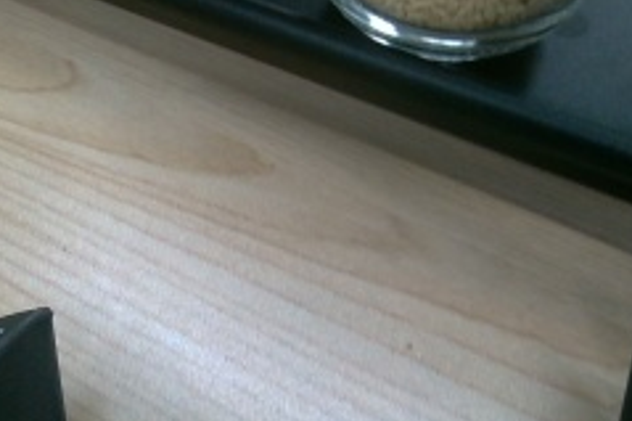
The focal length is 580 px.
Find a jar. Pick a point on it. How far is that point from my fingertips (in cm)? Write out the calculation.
Where the fingertips would meet: pixel (337, 335), depth ≈ 11.2 cm
Jar: pixel (448, 17), depth ≈ 10.5 cm
Ahead = object depth - fingertip depth = 10.5 - 11.2 = -0.7 cm
Right of the fingertips ≈ 2.0 cm
Down from the fingertips ≈ -5.9 cm
Distance = √(ahead² + right² + down²) = √((-0.7)² + 2.0² + (-5.9)²) = 6.3 cm
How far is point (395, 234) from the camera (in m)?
0.114
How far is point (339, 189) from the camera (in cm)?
11.9
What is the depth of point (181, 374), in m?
0.100
